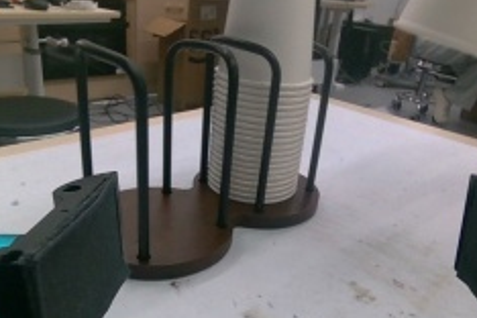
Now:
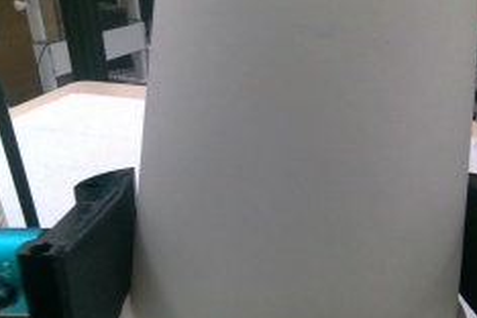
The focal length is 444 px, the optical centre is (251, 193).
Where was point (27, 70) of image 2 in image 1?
hidden
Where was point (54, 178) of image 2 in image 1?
hidden
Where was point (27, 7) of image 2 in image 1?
hidden
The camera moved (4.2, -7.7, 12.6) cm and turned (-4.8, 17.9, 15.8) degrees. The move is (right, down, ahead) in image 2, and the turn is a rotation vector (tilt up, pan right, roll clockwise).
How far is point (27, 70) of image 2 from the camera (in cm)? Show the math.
Match in image 1: hidden, so can't triangulate
Depth by eye ≈ 245.7 cm
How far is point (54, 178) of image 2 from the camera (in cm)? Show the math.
Match in image 1: hidden, so can't triangulate
Depth by eye ≈ 37.7 cm
